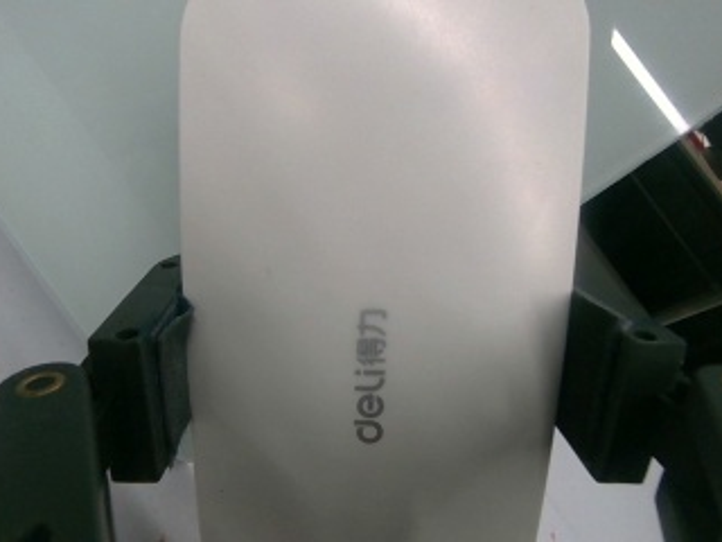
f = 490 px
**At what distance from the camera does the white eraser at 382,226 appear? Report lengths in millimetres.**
Approximately 78 millimetres.

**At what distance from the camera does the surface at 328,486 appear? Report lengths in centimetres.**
The depth is 8.5 centimetres.

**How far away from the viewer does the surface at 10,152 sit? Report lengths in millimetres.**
I'd say 139 millimetres.

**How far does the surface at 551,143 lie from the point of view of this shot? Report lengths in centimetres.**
About 7.8 centimetres from the camera.

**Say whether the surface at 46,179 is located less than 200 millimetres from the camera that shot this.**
yes

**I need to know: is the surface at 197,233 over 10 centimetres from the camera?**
no

